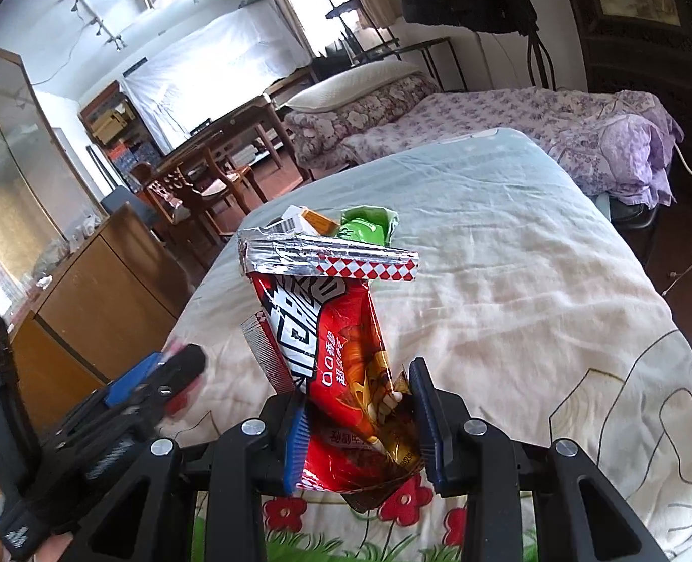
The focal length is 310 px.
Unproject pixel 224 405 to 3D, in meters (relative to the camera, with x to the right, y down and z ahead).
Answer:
(-0.099, 0.099, 0.221)

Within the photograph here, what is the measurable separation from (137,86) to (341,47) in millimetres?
2329

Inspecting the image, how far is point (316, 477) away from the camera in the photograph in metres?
0.091

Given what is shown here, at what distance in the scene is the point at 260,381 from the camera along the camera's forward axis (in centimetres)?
22.3

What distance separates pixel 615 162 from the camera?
0.373 metres

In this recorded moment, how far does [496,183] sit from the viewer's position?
0.271m

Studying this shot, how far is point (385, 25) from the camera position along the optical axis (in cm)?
134.2

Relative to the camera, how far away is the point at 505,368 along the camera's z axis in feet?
0.474

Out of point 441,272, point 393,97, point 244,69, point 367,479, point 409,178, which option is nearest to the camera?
point 367,479

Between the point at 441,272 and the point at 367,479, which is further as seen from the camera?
the point at 441,272

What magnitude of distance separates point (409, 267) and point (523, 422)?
9.6 cm

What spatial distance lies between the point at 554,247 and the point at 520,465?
175mm

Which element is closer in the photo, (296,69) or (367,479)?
(367,479)

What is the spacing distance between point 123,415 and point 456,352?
0.178 meters

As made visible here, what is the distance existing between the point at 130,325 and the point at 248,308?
82.0cm

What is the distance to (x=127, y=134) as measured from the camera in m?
2.736

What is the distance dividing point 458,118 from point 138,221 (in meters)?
1.678

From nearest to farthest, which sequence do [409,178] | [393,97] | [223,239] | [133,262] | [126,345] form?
[409,178] → [126,345] → [133,262] → [393,97] → [223,239]

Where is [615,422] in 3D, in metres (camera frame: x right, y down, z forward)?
(0.124, 0.065, 0.092)

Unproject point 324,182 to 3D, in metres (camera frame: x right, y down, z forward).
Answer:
(-0.035, -0.152, 0.461)

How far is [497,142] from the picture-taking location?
1.090ft

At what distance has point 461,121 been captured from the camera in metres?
1.059

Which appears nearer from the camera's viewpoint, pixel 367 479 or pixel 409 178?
pixel 367 479
